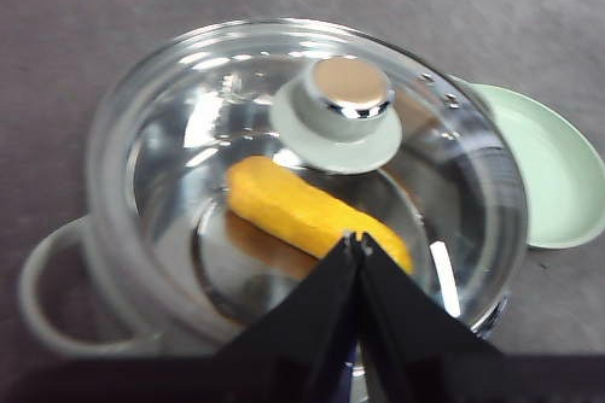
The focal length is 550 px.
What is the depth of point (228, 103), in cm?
37.5
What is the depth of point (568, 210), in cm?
51.8
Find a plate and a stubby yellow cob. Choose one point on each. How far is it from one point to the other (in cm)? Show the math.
Plate: pixel (569, 187), depth: about 54.0 cm
Stubby yellow cob: pixel (271, 197), depth: about 34.4 cm
Offset in the image plane: about 26.3 cm
Depth offset = 54.0 - 34.4 = 19.6 cm
Total distance = sqrt(offset in the image plane^2 + depth offset^2) = sqrt(26.3^2 + 19.6^2) = 32.8 cm
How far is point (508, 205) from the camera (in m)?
0.319
